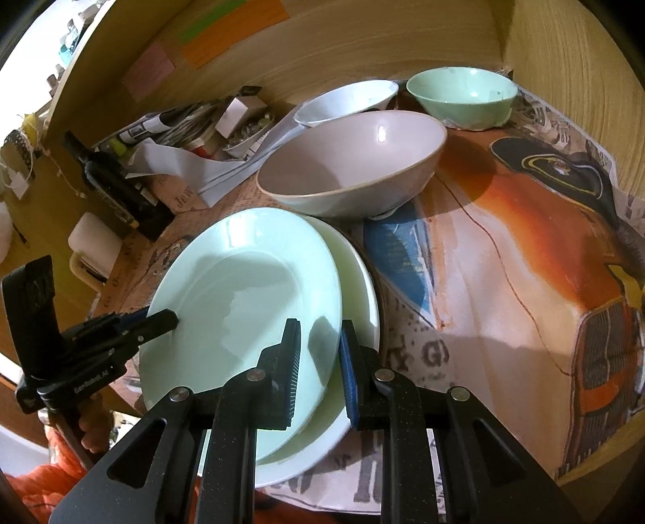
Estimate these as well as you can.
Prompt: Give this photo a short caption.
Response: Gripper reaching for plates on a cluttered table

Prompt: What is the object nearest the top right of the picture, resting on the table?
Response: It is a small pale green bowl.

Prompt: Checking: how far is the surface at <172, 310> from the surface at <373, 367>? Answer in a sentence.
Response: The 3D distance between the surface at <172, 310> and the surface at <373, 367> comes to 18.3cm.

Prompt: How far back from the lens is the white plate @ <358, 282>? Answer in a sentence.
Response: The z-distance from the camera to the white plate @ <358, 282> is 13.3cm.

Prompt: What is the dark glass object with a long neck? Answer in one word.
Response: Bottle

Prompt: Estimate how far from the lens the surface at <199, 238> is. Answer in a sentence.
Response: The distance between the lens and the surface at <199, 238> is 19.9cm.

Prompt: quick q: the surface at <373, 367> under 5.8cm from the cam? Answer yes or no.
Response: no

